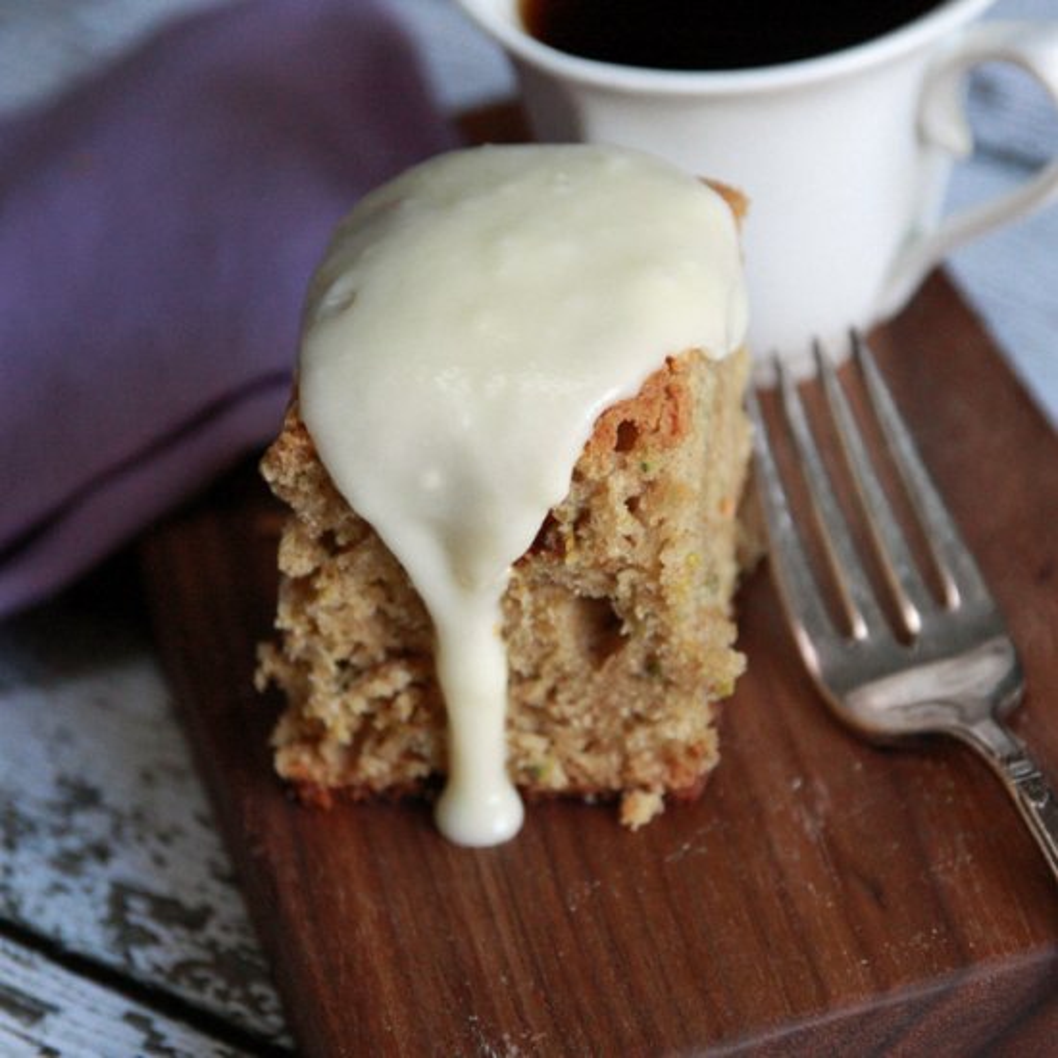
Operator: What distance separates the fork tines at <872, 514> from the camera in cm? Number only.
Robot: 30.5
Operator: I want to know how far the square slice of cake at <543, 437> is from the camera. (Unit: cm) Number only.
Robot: 25.7
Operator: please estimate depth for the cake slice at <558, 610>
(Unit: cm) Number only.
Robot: 27.2
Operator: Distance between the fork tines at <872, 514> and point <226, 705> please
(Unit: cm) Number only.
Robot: 7.3
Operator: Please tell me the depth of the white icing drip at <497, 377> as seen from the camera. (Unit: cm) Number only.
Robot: 25.8
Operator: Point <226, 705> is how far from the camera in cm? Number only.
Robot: 29.8
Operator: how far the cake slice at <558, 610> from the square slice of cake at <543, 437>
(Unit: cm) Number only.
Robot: 2.2
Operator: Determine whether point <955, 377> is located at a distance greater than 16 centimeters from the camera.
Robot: yes
